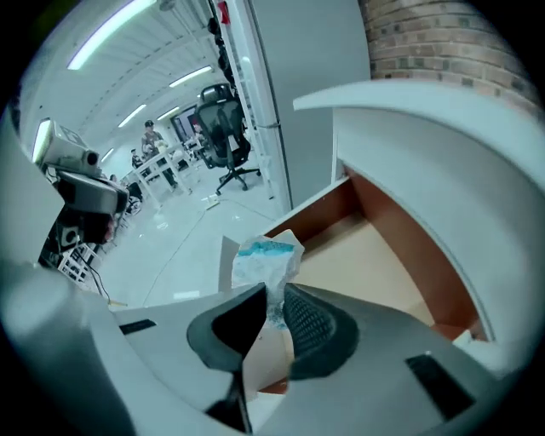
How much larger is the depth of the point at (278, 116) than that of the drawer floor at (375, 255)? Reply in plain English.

The point at (278, 116) sits 22.8 centimetres further back.

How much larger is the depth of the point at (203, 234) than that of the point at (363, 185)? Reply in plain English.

The point at (203, 234) sits 99.0 centimetres further back.

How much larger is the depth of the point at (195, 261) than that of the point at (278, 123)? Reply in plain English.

The point at (195, 261) sits 50.9 centimetres further back.

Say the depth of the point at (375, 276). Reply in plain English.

It's 19.8 centimetres away.

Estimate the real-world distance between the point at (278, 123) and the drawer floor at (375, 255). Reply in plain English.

Somewhere around 56.6 centimetres.

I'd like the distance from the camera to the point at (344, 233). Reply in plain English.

Looks like 28.0 centimetres.

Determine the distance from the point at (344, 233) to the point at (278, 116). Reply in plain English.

approx 50.9 centimetres

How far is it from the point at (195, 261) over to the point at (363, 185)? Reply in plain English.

Looks like 121.9 centimetres.

